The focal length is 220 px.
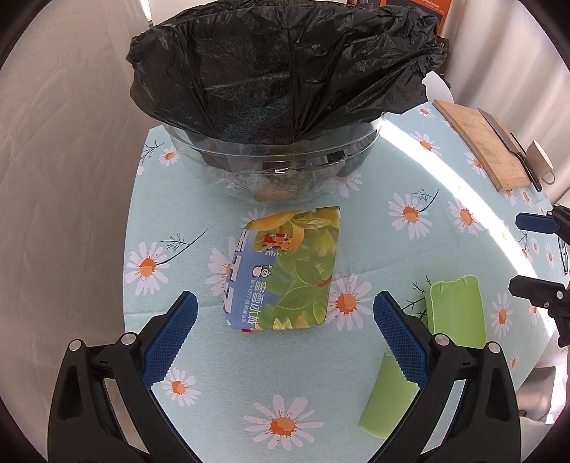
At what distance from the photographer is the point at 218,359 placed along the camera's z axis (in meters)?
0.166

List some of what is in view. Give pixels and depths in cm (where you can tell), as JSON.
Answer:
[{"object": "bin", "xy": [285, 89], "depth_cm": 9.0}, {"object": "knife", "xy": [509, 146]}, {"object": "flattened drink carton", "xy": [285, 267], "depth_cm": 16.8}]

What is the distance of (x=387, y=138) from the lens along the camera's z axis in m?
0.287

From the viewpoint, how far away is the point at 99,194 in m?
0.381

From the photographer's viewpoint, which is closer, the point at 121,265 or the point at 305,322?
the point at 305,322

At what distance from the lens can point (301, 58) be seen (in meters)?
0.076

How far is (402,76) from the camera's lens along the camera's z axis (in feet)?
0.274

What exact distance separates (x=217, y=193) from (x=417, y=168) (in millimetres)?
269

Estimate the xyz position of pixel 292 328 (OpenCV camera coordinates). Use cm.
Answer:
(0.6, 7.4, 15.7)

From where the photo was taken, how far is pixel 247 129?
11.7 centimetres

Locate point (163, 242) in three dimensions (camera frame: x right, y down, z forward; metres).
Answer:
(-0.132, 0.011, 0.214)

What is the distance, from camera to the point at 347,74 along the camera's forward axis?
0.081 m

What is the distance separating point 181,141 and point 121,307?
1.518 ft

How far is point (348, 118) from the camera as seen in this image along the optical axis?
0.104 meters

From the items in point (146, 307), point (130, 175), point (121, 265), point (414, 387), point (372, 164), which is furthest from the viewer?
point (130, 175)

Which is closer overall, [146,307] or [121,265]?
[146,307]

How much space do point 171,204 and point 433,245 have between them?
31.0cm

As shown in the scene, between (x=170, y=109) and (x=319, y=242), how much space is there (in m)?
0.143
